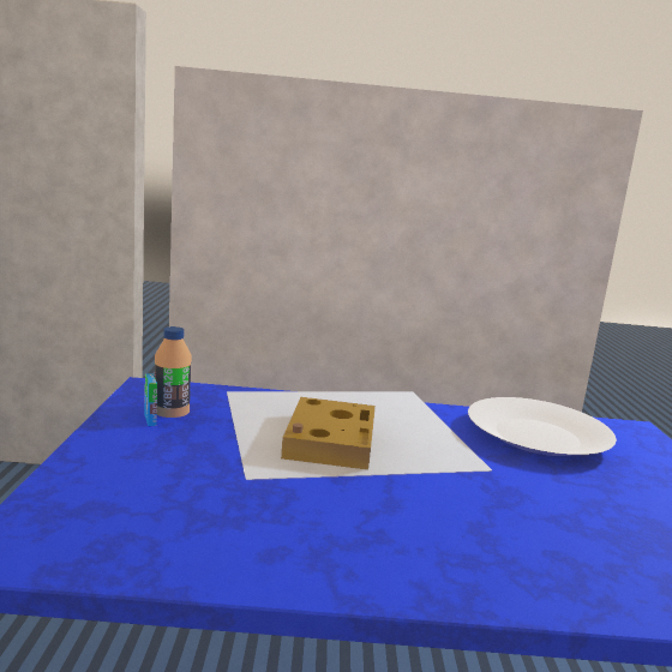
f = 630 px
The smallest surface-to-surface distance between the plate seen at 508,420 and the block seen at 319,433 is 15.4 centimeters.
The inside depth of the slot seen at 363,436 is 0.6 centimeters.
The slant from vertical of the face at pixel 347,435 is 90 deg.
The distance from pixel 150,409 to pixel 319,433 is 25.2 centimeters.
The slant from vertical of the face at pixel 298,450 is 0 deg.
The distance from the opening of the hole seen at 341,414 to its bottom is 1.3 centimeters.
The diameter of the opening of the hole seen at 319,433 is 3.0 centimeters.
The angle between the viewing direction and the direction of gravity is 75 deg.
